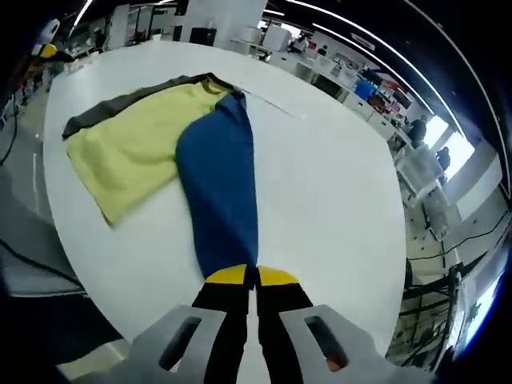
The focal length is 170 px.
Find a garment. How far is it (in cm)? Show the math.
Position in the image: (214, 148)
Opposite edges: (185, 192), (253, 178)
Size in the image = sqrt((253 - 185)^2 + (192 - 178)^2) = 69 px
True size: about 9.9 cm
Distance = focal length * true size / size in the image = 170 * 9.9 / 69 = 24.4 cm
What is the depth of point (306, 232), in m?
0.23
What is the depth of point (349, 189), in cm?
32.4
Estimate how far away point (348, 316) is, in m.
0.17
